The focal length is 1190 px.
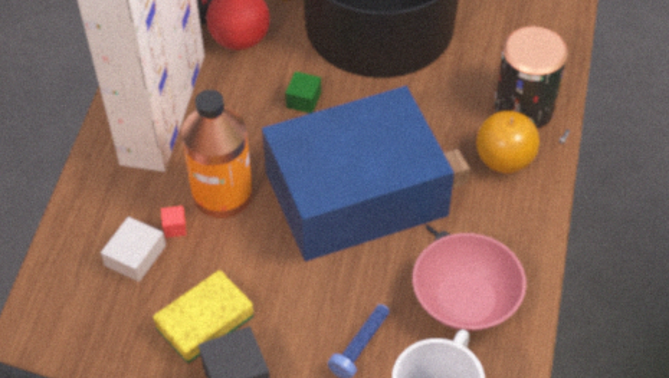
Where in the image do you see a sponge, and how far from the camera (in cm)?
(203, 315), 125.8 cm

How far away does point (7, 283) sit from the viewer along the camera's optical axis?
210.2 cm

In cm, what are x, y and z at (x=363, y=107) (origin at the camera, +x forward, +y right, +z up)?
(135.5, 3.3, 9.3)

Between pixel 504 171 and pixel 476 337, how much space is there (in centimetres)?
21.4

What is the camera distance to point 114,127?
135.6 centimetres

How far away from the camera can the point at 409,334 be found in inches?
50.15

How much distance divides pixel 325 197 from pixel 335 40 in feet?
0.871

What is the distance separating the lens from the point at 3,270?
211.9 centimetres

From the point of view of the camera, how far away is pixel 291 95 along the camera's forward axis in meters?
1.443

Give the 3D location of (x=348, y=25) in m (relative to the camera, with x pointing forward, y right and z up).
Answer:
(1.427, 0.017, 0.195)

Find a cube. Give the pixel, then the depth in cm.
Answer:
(173,222), 133.5 cm

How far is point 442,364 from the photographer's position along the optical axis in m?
1.183

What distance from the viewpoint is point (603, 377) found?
1.982 meters

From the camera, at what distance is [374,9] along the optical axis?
1559mm

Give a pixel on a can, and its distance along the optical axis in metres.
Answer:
(531, 74), 1.355 metres
